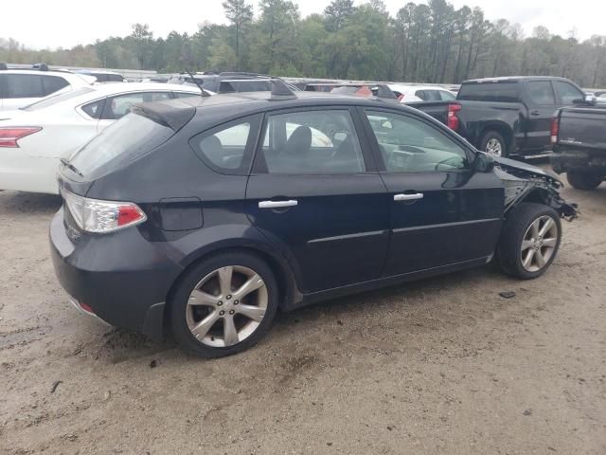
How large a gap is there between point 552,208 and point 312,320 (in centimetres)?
255

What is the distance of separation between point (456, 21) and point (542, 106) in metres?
55.3

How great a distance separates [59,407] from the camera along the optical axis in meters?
2.73

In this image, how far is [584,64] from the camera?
46000 millimetres

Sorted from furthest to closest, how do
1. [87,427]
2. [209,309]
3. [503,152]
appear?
1. [503,152]
2. [209,309]
3. [87,427]

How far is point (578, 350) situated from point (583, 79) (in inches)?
1993

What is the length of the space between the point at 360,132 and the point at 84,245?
1.94m

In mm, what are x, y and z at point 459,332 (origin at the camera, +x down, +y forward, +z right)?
(744, 3609, 1115)

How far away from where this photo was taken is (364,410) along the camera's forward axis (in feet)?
9.02

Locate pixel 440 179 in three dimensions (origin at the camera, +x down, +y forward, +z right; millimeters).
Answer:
(-364, 3861, 1048)

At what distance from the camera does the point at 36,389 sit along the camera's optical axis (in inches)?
113

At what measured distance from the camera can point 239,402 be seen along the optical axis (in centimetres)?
281

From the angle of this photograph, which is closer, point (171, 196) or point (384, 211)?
point (171, 196)

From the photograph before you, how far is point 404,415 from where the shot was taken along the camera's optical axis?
2.72 metres

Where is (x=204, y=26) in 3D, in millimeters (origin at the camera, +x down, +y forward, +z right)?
(-26369, 66500, -12843)

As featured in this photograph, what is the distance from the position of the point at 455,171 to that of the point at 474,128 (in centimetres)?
674

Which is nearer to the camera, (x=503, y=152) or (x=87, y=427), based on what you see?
(x=87, y=427)

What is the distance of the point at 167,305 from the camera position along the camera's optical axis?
299cm

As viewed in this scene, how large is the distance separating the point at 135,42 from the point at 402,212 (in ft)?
204

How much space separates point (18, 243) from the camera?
521 centimetres

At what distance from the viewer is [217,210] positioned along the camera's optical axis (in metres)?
2.97

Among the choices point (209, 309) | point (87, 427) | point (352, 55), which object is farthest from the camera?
point (352, 55)

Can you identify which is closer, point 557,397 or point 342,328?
point 557,397
